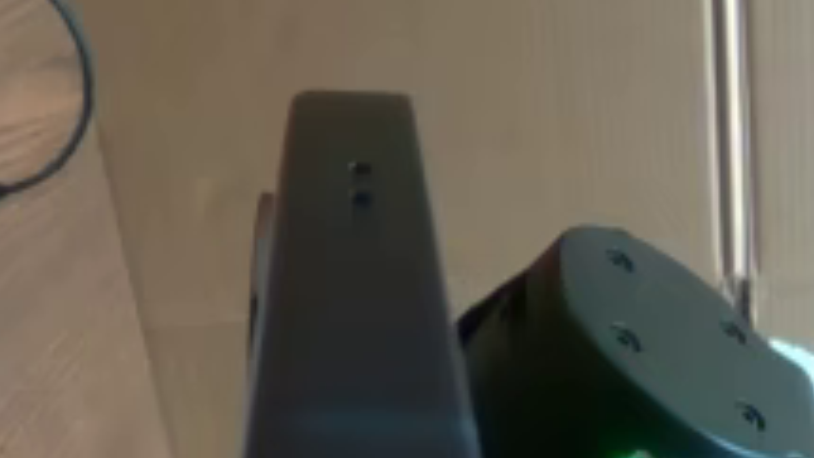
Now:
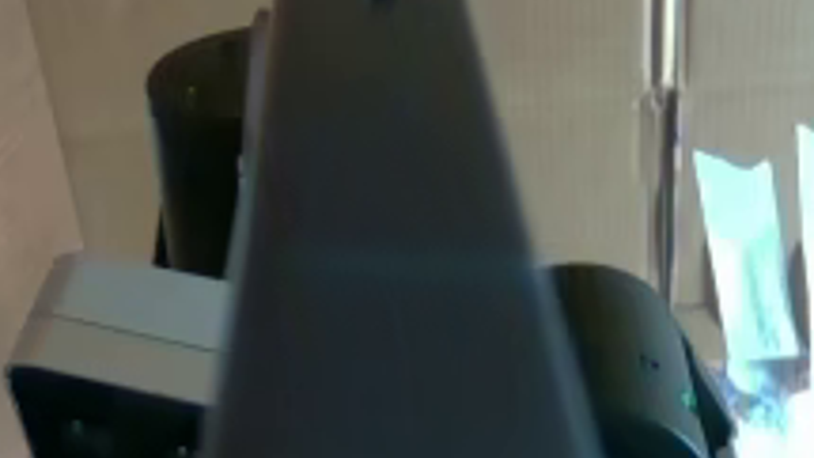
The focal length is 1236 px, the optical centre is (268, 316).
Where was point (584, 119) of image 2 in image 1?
hidden
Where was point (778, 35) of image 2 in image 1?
out of view
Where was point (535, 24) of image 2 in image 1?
[605, 218]
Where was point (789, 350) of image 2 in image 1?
out of view
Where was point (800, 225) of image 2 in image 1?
out of view
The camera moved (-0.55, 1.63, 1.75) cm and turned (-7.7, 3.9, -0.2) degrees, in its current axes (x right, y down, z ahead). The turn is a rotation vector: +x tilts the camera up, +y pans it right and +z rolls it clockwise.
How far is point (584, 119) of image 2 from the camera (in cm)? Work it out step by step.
In image 1: hidden, so can't triangulate
Depth ≈ 86.1 cm
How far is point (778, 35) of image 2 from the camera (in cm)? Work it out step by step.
In image 1: out of view, so can't triangulate
Depth ≈ 81.5 cm
